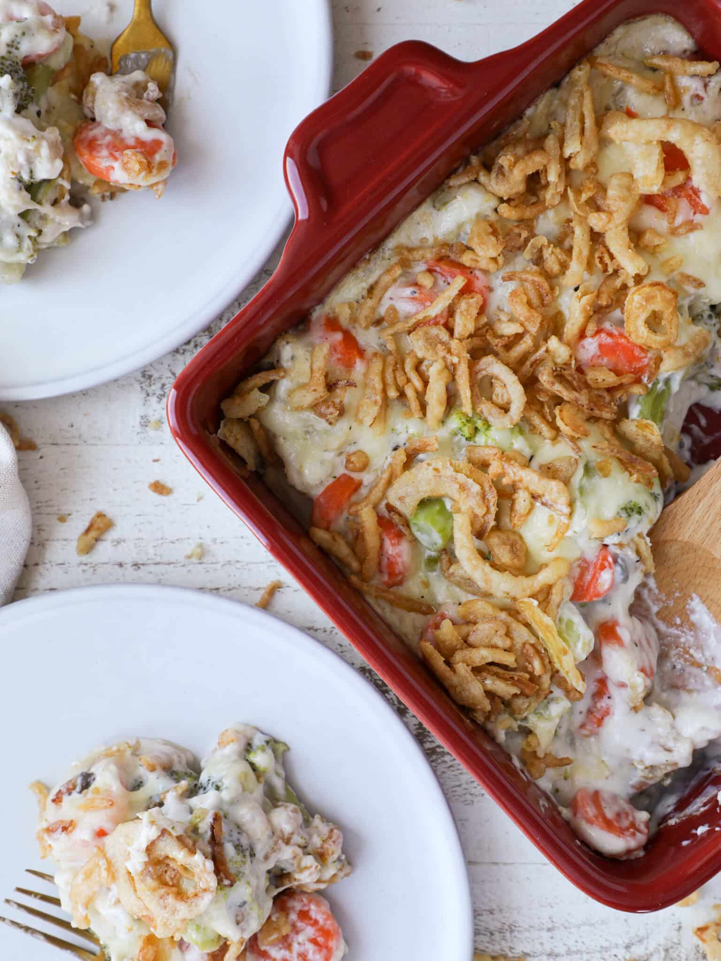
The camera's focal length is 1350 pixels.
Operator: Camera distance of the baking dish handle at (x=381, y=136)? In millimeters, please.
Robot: 433 millimeters
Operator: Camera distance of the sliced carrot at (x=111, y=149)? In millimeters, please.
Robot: 482 millimeters
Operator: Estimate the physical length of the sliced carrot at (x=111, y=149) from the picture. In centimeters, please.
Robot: 3.6 centimeters
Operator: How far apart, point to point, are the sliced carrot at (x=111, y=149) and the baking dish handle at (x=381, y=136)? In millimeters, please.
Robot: 107 millimeters
